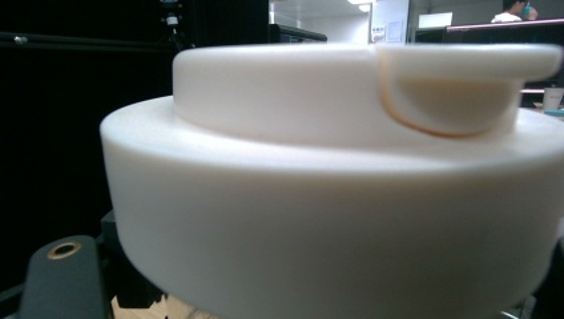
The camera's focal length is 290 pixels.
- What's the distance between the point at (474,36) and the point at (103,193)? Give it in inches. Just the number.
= 74.5
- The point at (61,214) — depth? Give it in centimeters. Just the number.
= 95.1
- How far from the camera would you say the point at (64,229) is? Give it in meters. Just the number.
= 0.961
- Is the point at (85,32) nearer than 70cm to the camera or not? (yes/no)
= No
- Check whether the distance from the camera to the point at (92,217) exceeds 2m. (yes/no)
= No
